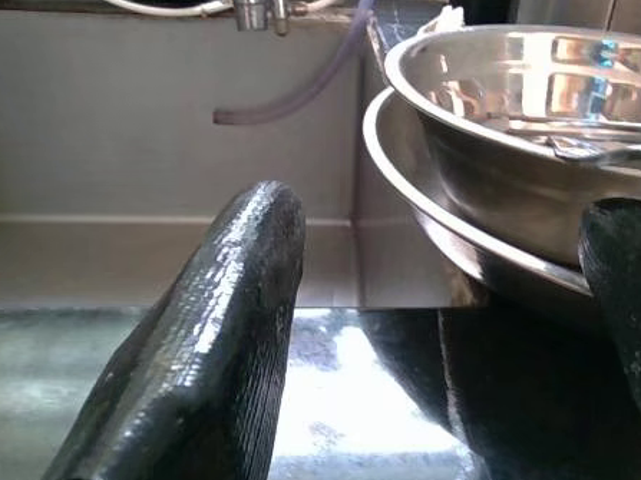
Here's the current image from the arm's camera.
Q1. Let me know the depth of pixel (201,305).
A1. Depth: 6.6 centimetres.

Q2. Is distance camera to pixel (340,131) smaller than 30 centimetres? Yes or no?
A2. No.

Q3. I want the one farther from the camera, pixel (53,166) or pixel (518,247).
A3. I'd go with pixel (53,166).

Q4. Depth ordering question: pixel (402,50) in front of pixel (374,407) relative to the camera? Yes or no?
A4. No.

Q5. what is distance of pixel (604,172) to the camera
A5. It's 12.4 centimetres away.

